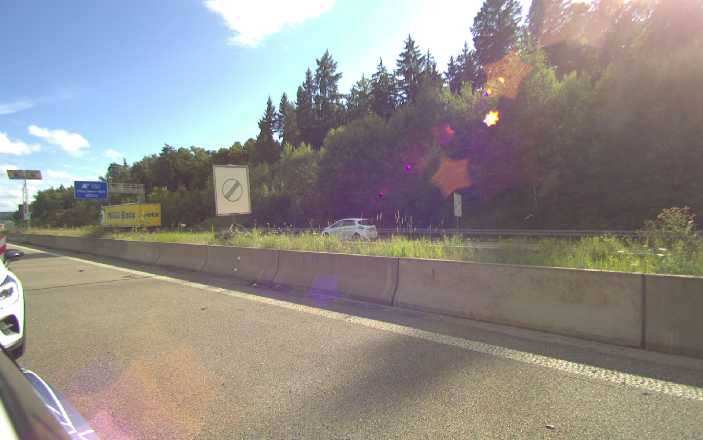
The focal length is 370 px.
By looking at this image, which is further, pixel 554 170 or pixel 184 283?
pixel 554 170

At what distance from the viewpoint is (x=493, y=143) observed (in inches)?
993

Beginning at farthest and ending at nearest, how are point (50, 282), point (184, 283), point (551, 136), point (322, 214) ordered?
1. point (322, 214)
2. point (551, 136)
3. point (50, 282)
4. point (184, 283)

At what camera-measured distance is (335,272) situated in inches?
301

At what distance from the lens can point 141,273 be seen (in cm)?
1139

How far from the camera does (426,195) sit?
29.6 meters

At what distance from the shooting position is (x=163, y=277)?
10.3m

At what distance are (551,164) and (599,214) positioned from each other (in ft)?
13.7

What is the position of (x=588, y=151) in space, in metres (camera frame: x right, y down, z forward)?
(14.50, -3.88, 21.82)

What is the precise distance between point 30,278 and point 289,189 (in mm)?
31159

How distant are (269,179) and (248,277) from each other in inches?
1712

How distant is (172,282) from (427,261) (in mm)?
6738

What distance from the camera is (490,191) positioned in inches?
1137

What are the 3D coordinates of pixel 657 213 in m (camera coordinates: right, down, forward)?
(17.64, -0.28, 20.69)

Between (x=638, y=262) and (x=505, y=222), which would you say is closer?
(x=638, y=262)

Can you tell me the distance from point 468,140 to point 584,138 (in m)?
7.07

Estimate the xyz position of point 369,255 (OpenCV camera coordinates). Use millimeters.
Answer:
(492, 721, 7480)

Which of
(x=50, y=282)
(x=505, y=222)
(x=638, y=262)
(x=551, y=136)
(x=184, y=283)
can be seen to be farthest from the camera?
(x=505, y=222)

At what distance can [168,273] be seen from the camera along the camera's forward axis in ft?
36.8

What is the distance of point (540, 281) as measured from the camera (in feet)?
16.7

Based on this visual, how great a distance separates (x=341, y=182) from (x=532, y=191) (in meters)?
16.0

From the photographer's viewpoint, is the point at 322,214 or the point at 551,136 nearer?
the point at 551,136

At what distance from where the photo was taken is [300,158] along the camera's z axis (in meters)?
40.9
